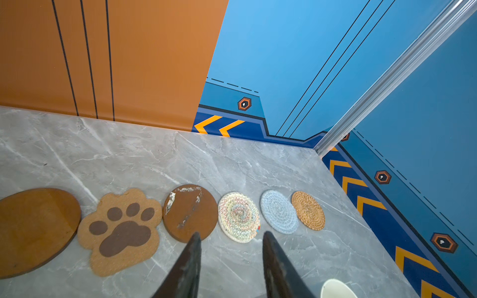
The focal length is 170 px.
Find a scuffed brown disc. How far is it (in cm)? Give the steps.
Pixel: (189, 210)
Edges: (163, 217), (217, 208)
Apparent span = sqrt((217 - 163)**2 + (217 - 208)**2) = 55 px
True span ~ 10.6 cm
Depth = focal length * true span / apparent span = 170 * 10.6 / 55 = 32.8 cm
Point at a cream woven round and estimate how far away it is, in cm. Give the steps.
Pixel: (239, 216)
Edges: (238, 192), (239, 242)
Apparent span = sqrt((239 - 238)**2 + (242 - 192)**2) = 50 px
True span ~ 10.4 cm
Depth = focal length * true span / apparent span = 170 * 10.4 / 50 = 35.4 cm
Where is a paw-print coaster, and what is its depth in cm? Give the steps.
Pixel: (116, 231)
Edges: (107, 194), (136, 263)
Apparent span = sqrt((136 - 107)**2 + (263 - 194)**2) = 75 px
True span ~ 12.1 cm
Depth = focal length * true span / apparent span = 170 * 12.1 / 75 = 27.4 cm
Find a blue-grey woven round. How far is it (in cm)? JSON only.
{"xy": [279, 211], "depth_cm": 42.2}
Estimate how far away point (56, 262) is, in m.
0.224
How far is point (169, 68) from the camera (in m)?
0.389
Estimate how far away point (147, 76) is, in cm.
38.8
